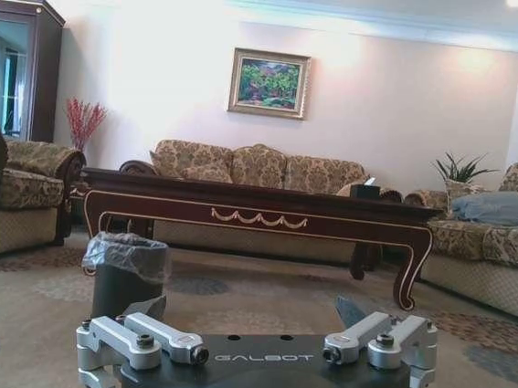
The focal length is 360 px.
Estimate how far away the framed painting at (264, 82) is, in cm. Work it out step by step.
Actual size ~ 78.2 cm
Edge pixels: (232, 79), (307, 88)
Size in pixels = sqrt((307 - 232)**2 + (88 - 79)**2) = 76 px
Distance from the camera = focal length * actual size / size in pixels = 360 * 78.2 / 76 = 370.4 cm
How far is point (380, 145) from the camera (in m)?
3.72
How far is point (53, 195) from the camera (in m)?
2.07
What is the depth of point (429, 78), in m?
3.70
